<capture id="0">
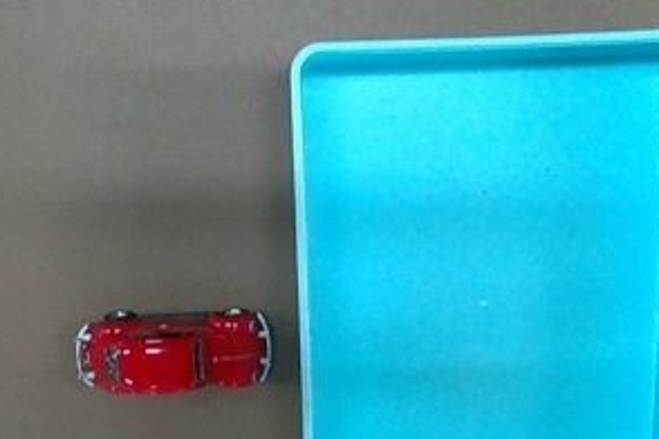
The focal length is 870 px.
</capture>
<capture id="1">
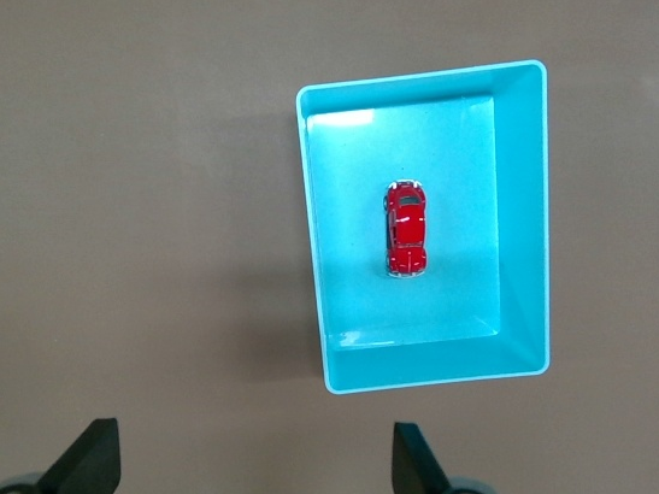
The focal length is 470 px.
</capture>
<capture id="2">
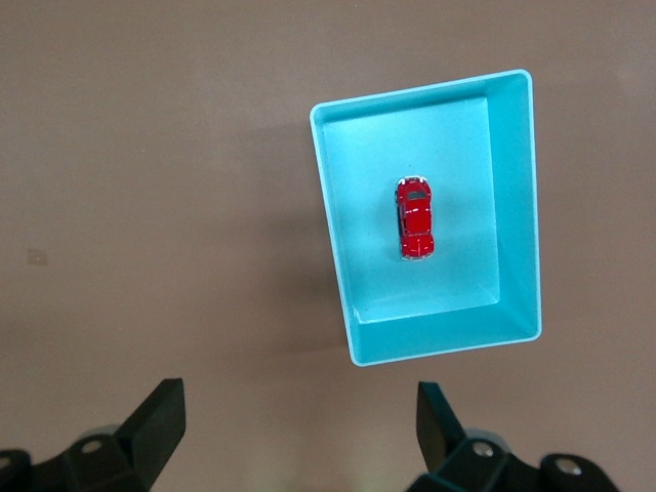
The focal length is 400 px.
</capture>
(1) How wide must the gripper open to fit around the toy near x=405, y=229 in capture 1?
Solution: 4.2 centimeters.
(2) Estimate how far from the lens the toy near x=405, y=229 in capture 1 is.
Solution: 52.9 centimeters.
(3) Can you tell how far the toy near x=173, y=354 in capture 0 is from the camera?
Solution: 49.6 centimeters.
